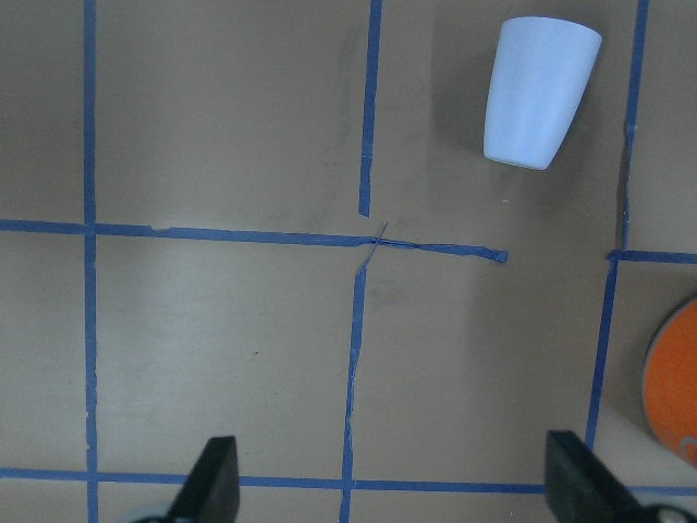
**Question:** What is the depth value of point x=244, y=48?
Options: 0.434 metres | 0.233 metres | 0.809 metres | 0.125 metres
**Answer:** 0.434 metres

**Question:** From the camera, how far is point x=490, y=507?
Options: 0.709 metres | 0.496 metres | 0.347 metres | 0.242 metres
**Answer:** 0.496 metres

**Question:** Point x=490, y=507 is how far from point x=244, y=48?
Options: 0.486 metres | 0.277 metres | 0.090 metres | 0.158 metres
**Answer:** 0.486 metres

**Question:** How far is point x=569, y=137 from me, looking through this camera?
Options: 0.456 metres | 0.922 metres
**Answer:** 0.456 metres

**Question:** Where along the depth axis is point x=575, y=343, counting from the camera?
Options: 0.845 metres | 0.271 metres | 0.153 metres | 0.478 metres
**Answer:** 0.478 metres

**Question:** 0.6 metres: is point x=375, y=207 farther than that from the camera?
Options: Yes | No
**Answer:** No

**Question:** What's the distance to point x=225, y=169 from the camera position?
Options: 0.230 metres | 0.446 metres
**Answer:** 0.446 metres

